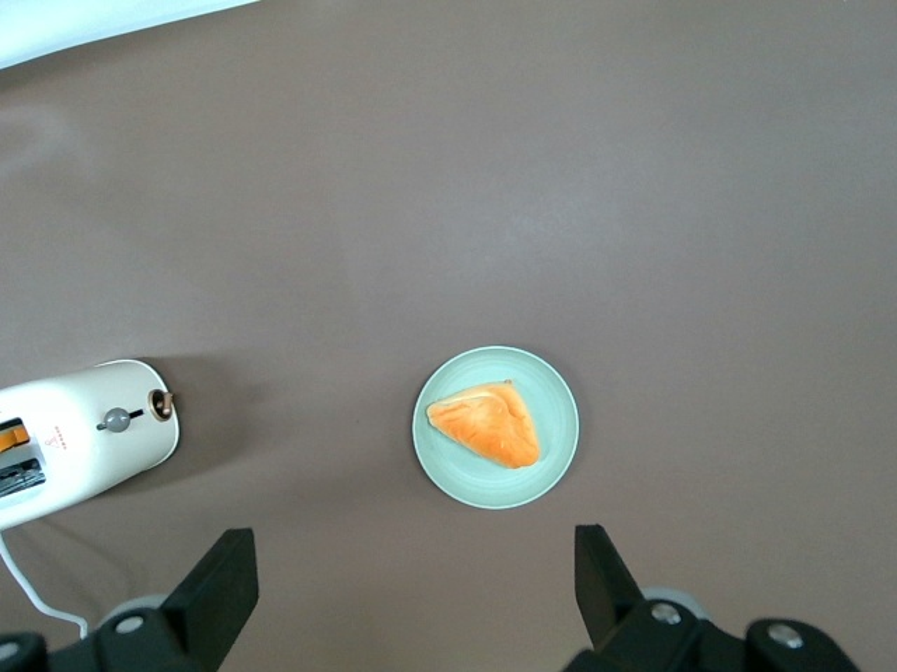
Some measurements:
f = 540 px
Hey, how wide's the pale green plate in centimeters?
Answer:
20.2
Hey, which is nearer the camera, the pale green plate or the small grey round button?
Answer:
small grey round button
